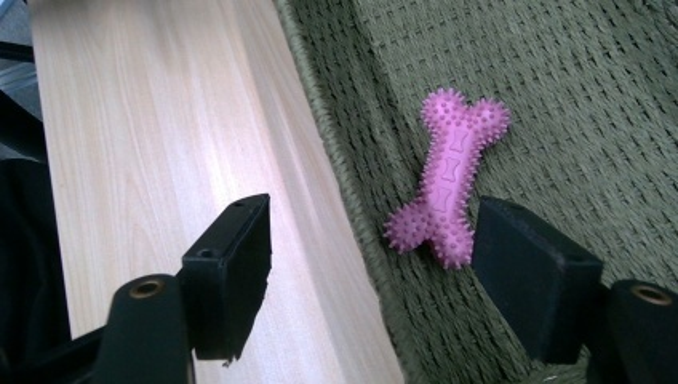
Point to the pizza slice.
Not in this picture
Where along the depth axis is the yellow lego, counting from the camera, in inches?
Not in the image
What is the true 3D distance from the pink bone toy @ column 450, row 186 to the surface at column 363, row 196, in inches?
2.5 inches
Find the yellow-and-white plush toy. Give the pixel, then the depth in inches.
Can't see any yellow-and-white plush toy
